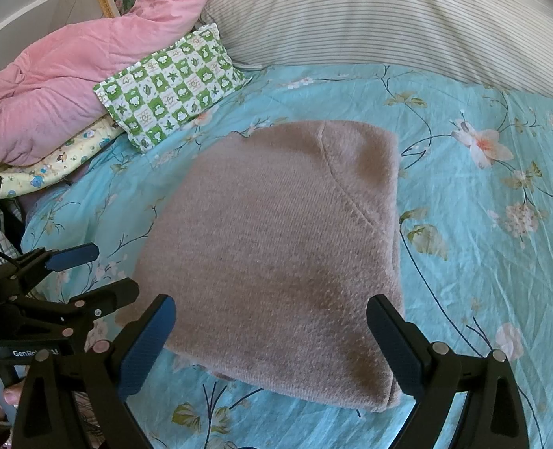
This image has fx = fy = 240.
Point to the green-and-white checked pillow.
column 171, row 87
Locate the beige knitted garment with one point.
column 273, row 260
Order pixel column 315, row 25 and pixel column 321, row 411 by distance to the camera: which is closest?
pixel column 321, row 411
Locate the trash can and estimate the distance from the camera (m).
can't see any trash can
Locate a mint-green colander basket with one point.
no mint-green colander basket visible
Between pixel column 364, row 235 and pixel column 391, row 290, which is nearer the lens?
pixel column 391, row 290
